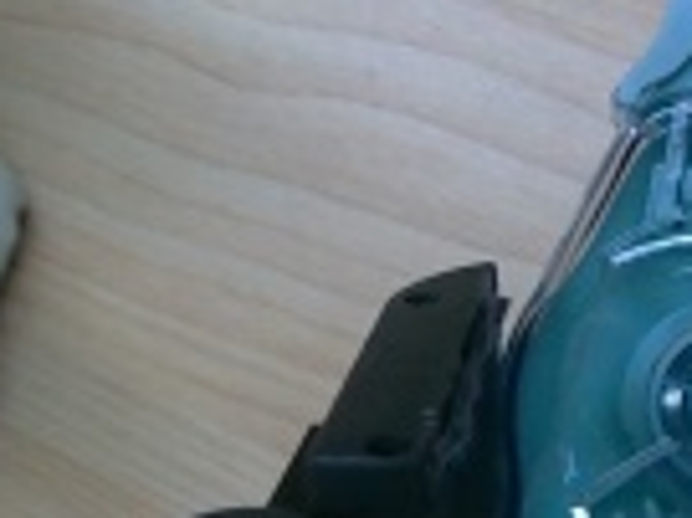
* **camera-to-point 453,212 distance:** 7.6 in.
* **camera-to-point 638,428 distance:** 3.0 in.
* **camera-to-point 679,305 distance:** 3.1 in.
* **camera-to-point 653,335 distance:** 3.1 in.
